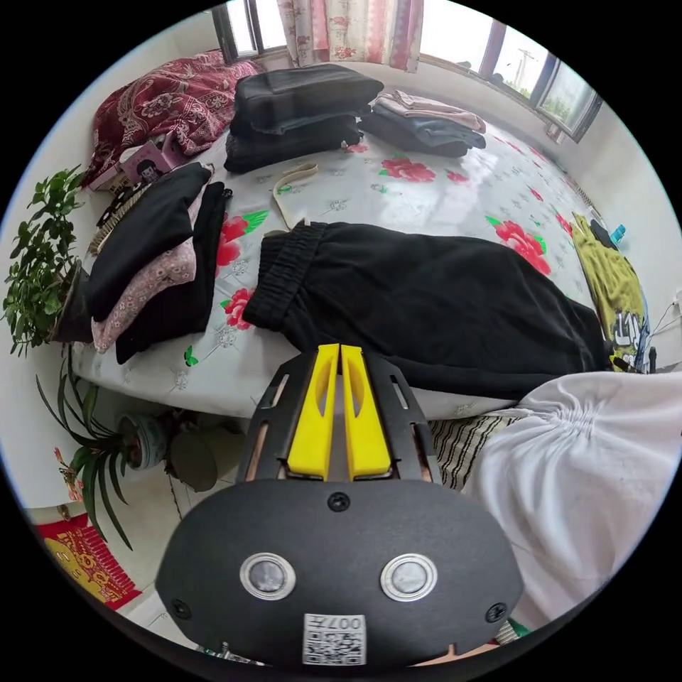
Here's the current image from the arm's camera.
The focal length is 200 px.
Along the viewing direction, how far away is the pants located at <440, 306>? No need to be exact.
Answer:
roughly 28 cm
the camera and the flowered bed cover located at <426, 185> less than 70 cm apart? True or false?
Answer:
true
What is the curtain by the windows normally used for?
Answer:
It is normally used to block light and give privacy.
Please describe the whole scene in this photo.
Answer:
A black gripper with yellow jaws faces a wide surface covered in a pale cloth with red flowers, where a black garment with an elastic waistband is laid out. Stacks of folded clothes sit around it, and a maroon patterned cloth is piled at the back left. There are windows with a patterned curtain behind, and green potted plants on the left.
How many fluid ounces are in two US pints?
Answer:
32 US fluid ounces
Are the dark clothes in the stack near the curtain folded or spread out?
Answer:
They are folded and stacked in a pile.
